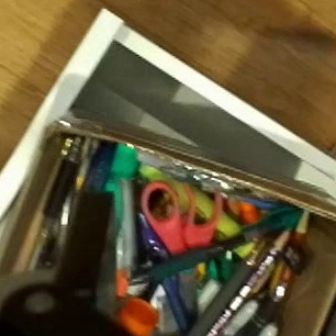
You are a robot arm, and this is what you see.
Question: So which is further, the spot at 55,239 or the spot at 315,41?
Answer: the spot at 315,41

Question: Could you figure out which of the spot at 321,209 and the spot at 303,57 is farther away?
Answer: the spot at 303,57

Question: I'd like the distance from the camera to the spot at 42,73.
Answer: 41.5 inches

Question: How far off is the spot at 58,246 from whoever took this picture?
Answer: 21.3 inches

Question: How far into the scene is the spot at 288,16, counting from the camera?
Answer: 41.1 inches

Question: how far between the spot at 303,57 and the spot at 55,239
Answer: 23.8 inches

